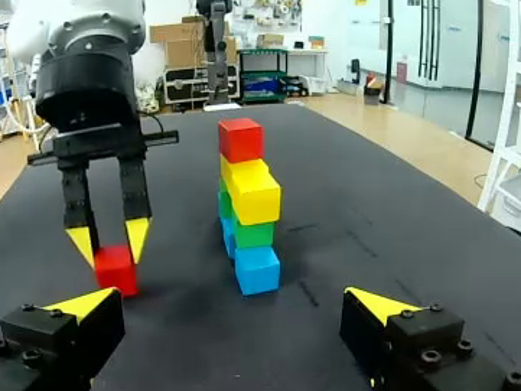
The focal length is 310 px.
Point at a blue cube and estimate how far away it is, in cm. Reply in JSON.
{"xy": [257, 267], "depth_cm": 23.0}
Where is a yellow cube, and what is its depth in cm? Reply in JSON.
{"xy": [254, 192], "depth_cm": 21.9}
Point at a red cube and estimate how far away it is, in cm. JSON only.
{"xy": [113, 260], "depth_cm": 22.2}
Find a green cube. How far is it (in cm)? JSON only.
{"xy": [251, 235], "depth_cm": 24.3}
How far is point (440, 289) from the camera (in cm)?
22.4
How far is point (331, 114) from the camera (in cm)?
352.5
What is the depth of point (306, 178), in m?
0.428
